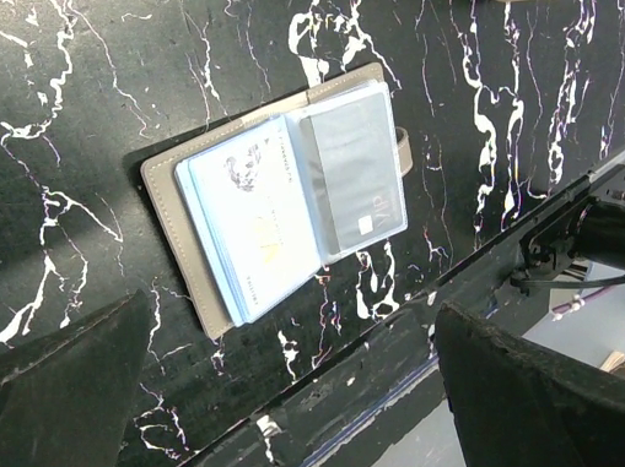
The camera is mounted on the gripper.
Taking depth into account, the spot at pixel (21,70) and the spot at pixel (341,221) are 17.6 cm apart.
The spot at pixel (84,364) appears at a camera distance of 10.2 cm.
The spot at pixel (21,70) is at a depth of 18.2 cm.
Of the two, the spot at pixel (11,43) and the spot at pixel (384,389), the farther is the spot at pixel (384,389).
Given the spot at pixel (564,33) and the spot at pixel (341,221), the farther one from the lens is the spot at pixel (564,33).
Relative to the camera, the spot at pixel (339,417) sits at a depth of 35.9 cm.
